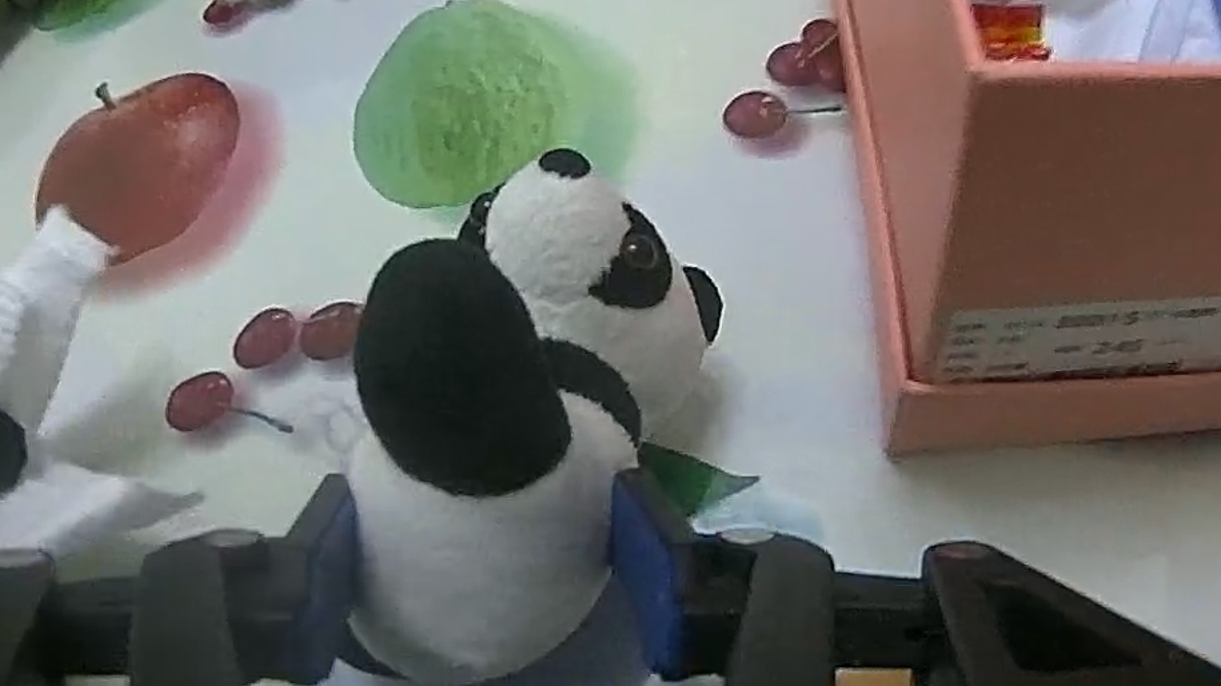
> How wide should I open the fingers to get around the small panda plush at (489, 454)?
approx. 4 cm
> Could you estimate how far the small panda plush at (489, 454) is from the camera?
approx. 12 cm
